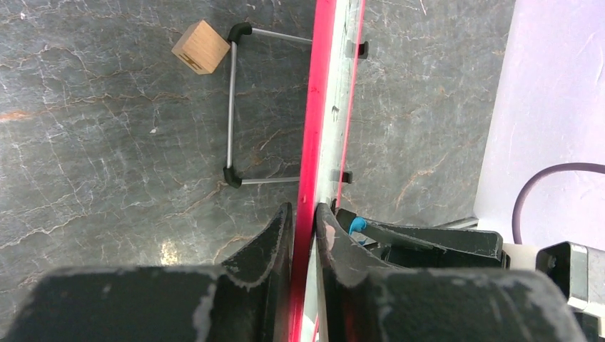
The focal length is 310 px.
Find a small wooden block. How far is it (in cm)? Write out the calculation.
Pixel: (200, 49)
Endpoints: (187, 64), (215, 32)
Apparent size = sqrt((215 - 187)**2 + (64 - 32)**2) = 43 px
True size ~ 3.6 cm
Distance = focal length * true size / apparent size = 310 * 3.6 / 43 = 26.0 cm
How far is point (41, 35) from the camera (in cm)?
20.7
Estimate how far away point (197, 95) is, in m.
0.28
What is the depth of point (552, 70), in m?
0.66
